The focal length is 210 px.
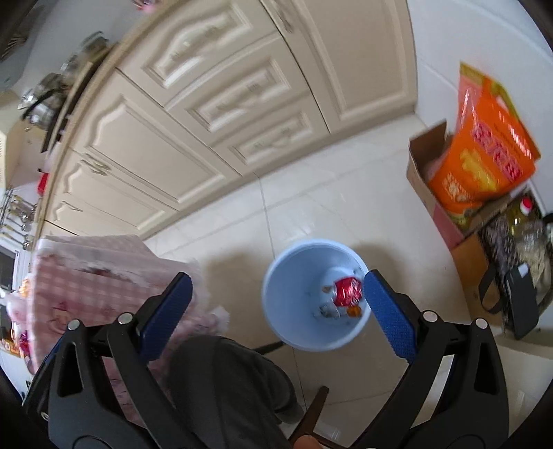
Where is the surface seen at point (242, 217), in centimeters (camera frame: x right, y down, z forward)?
(-15.5, 1.9, 91.7)

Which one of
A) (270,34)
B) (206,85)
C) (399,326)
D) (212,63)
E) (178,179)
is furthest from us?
(178,179)

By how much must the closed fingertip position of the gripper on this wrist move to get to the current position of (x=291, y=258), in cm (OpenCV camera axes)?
(3.3, 7.1, 37.6)

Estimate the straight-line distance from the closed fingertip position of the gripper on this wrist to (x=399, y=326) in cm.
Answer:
7.8

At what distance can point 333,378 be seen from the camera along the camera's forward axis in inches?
20.81

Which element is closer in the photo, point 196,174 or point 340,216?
point 340,216

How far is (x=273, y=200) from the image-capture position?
876mm

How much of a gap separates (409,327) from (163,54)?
655mm

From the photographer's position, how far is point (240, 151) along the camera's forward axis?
76.5 centimetres

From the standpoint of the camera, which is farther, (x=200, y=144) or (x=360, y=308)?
(x=200, y=144)

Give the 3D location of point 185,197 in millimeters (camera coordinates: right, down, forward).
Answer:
(-433, -75, 932)

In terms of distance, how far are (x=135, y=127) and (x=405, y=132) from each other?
101.0cm

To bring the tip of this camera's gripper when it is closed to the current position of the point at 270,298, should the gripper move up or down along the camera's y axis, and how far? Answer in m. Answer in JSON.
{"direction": "down", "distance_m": 0.162}

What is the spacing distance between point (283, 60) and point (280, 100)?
14.3 centimetres

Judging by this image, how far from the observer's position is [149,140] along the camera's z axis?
1.987 feet

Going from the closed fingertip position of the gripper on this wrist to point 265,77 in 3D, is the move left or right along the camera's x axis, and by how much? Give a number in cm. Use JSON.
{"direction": "left", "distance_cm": 3.6}

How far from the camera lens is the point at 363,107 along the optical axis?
66.7 cm

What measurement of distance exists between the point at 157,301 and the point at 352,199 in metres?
0.73

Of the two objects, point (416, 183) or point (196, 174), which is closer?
point (416, 183)

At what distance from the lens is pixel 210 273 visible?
2.909ft

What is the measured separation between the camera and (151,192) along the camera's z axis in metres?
0.84

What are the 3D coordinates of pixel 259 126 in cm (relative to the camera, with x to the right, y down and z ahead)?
(-6.4, -29.3, 67.9)

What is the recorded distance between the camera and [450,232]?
0.44 m

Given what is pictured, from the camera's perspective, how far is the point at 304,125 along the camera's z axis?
2.326ft

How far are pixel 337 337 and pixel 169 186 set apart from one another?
0.84m

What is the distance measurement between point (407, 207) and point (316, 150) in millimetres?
429

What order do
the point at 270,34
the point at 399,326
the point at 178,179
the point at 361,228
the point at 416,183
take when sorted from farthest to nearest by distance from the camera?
the point at 178,179 → the point at 361,228 → the point at 416,183 → the point at 270,34 → the point at 399,326
